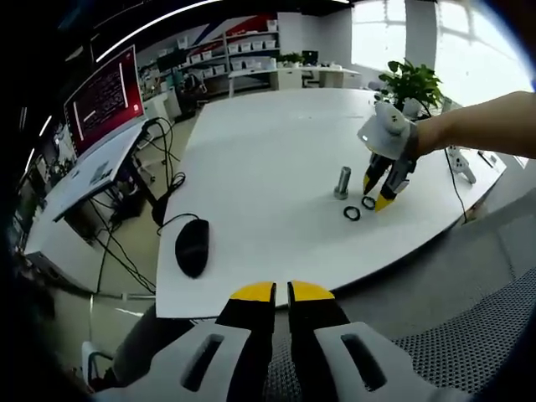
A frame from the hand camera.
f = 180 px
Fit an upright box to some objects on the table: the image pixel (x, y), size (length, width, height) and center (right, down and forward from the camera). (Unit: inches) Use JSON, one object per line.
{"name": "black computer mouse", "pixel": [192, 242], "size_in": [4.1, 2.2, 1.3], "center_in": [-5.1, 3.2, 11.2]}
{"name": "metal bolt", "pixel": [340, 192], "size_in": [1.0, 0.8, 2.5], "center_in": [5.7, -1.2, 12.8]}

